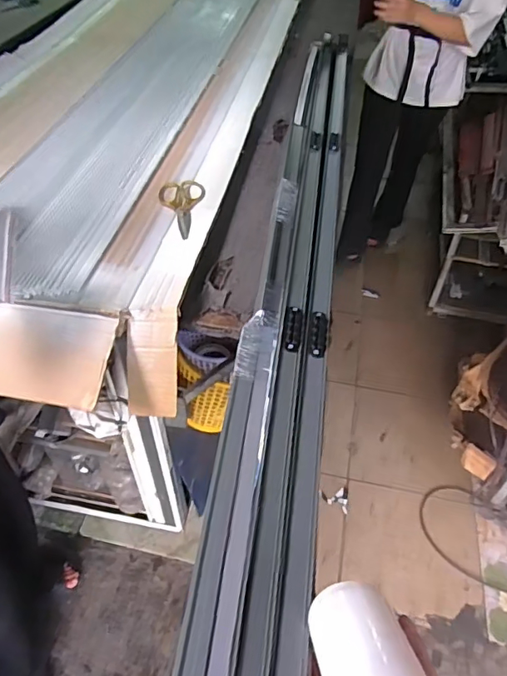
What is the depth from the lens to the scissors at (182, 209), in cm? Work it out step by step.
Edge pixels: (185, 180), (185, 240)
Physical size across the view ~ 11.4 cm
Size in pixels = 240 - 180 = 60 px
Focal length ~ 500 px
Distance from the camera = focal length * physical size / size in pixels = 500 * 11.4 / 60 = 95.0 cm
